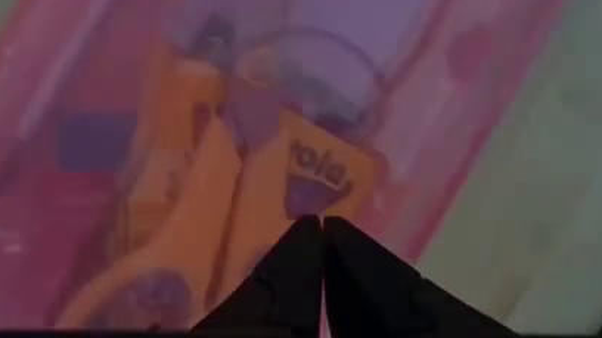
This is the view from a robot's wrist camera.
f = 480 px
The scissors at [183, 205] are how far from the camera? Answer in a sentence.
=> The scissors at [183, 205] sit about 7.0 inches away.
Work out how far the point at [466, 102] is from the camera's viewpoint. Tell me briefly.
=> Looks like 8.1 inches.
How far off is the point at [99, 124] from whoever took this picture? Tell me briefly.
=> Estimated at 6.5 inches.
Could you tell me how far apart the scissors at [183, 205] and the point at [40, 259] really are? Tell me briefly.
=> About 2.1 inches, straight-line.
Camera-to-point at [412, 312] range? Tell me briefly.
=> 2.5 inches, roughly.
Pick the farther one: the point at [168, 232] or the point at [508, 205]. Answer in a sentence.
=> The point at [508, 205] sits farther back.
